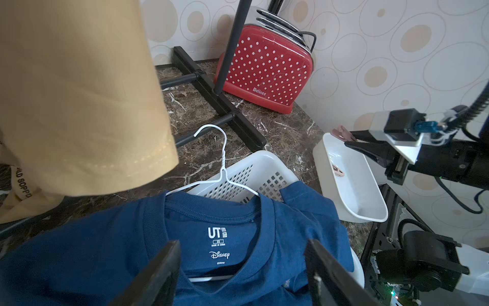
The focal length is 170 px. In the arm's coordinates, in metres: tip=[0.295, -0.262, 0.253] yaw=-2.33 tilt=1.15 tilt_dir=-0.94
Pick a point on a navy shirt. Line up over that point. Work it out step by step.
Navy shirt: pixel (79, 264)
Where the gripper would land: (204, 269)
Offset right in the picture: about -0.109 m
Offset up in the picture: about 0.000 m
Picture right, in the arm's axes = (cos(yaw), sin(yaw)) = (cos(-2.33), sin(-2.33)) = (-0.688, -0.725)
Picture up, in the arm's axes = (-sin(yaw), cos(yaw)) = (0.725, -0.688)
Move = offset right * picture right + offset up * picture up = -0.109 * (-0.688, -0.725) + 0.000 * (0.725, -0.688) = (0.075, 0.079) m
Goal = tip + move = (0.295, -0.262) + (0.075, 0.079) = (0.370, -0.183) m
Length of the move = sqrt(0.075^2 + 0.079^2) = 0.109 m
Already lined up (within 0.02 m)? 0.109 >= 0.02, so no
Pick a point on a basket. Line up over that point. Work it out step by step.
Basket: pixel (260, 171)
Where the gripper would land: (204, 269)
Offset right in the picture: about 0.106 m
Offset up in the picture: about 0.166 m
Picture right, in the arm's axes = (cos(yaw), sin(yaw)) = (cos(-2.33), sin(-2.33)) = (-0.688, -0.725)
Picture up, in the arm's axes = (-sin(yaw), cos(yaw)) = (0.725, -0.688)
Move = offset right * picture right + offset up * picture up = 0.106 * (-0.688, -0.725) + 0.166 * (0.725, -0.688) = (0.047, -0.191) m
Goal = tip + move = (0.295, -0.262) + (0.047, -0.191) = (0.342, -0.453) m
Length of the move = sqrt(0.047^2 + (-0.191)^2) = 0.197 m
Already lined up (within 0.02 m)? 0.197 >= 0.02, so no
